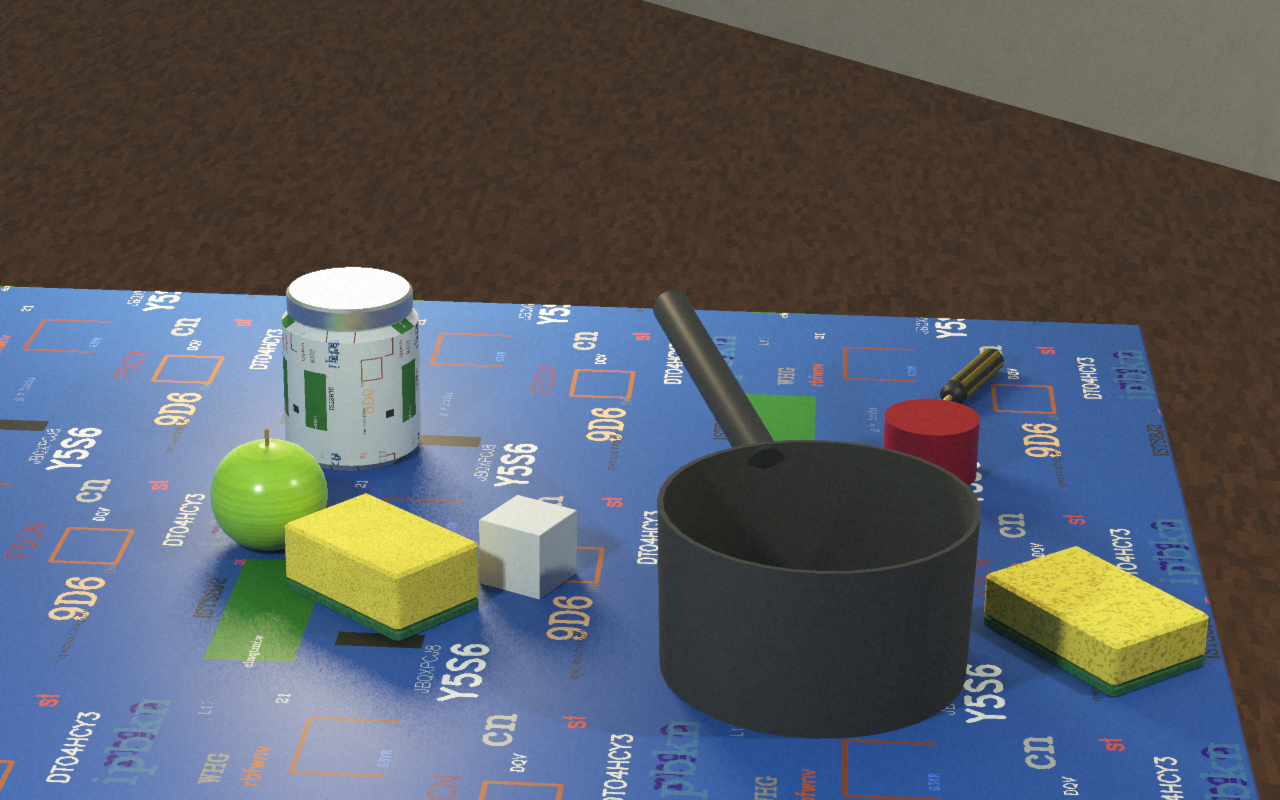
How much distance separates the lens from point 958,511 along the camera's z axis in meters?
1.614

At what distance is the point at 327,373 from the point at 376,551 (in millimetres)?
202

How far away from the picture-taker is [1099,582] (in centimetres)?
164.6

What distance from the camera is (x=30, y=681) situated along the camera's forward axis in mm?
1590

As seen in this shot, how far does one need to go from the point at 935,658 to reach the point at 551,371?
1.711ft

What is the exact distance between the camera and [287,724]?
155.0cm

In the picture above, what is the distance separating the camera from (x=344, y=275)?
6.109ft

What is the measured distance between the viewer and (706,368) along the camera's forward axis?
67.78 inches

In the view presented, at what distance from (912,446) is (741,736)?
333mm

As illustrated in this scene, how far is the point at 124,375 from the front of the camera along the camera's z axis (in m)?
1.988

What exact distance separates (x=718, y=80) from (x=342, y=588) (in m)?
3.774

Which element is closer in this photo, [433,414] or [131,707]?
[131,707]

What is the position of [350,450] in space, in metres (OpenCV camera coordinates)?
(-0.177, 0.031, 1.837)

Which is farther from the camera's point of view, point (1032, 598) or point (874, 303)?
point (874, 303)

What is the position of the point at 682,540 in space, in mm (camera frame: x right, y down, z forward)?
(22, 72, 1542)

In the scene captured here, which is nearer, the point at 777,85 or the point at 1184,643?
the point at 1184,643

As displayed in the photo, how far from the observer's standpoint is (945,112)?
5.196 m
